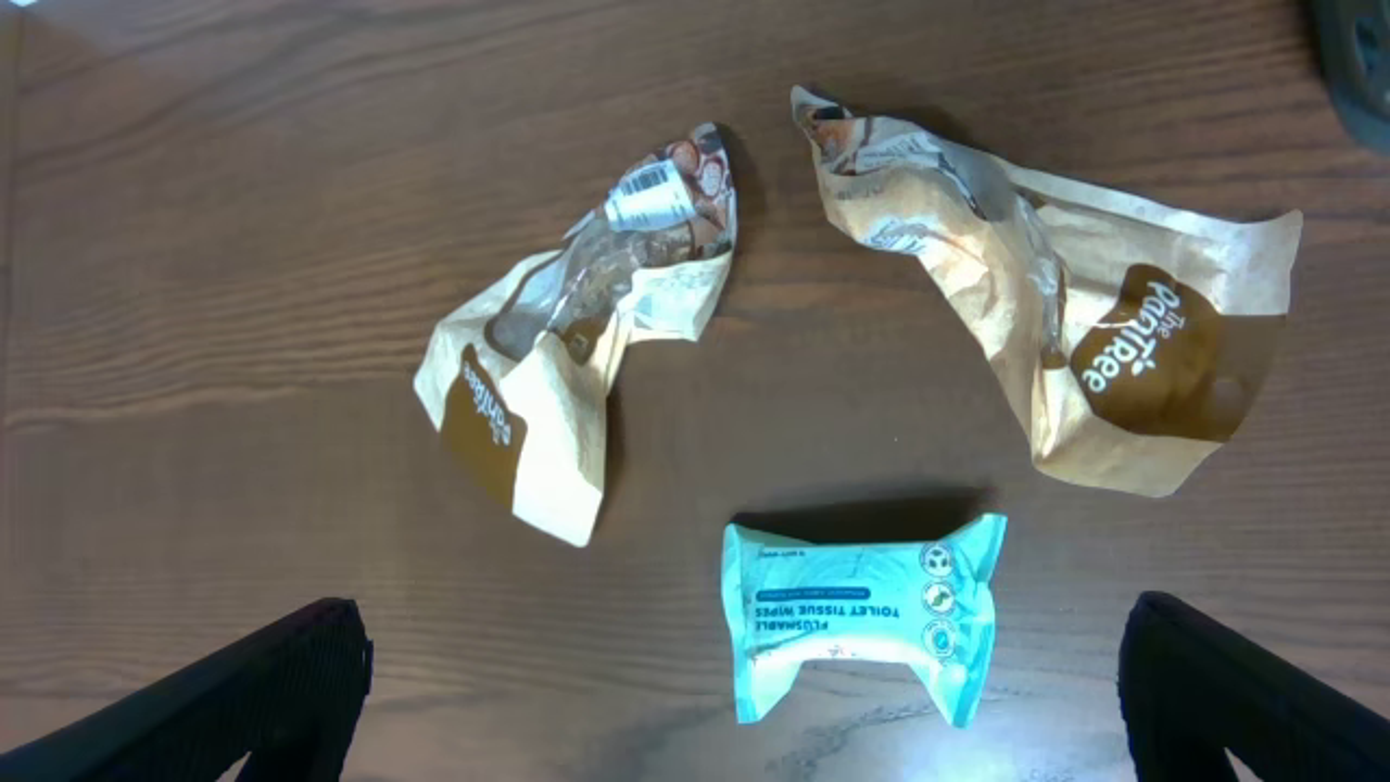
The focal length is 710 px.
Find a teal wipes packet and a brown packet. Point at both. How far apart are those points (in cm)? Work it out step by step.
Teal wipes packet: pixel (880, 600), depth ≈ 28.4 cm
Brown packet: pixel (524, 357), depth ≈ 33.8 cm
Offset across the image ≈ 18.6 cm
Depth offset = 33.8 - 28.4 = 5.4 cm
Straight-line distance = sqrt(offset across the image^2 + depth offset^2) = sqrt(18.6^2 + 5.4^2) = 19.4 cm
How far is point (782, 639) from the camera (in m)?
0.29
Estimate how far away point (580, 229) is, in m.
0.39
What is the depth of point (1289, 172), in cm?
29.3
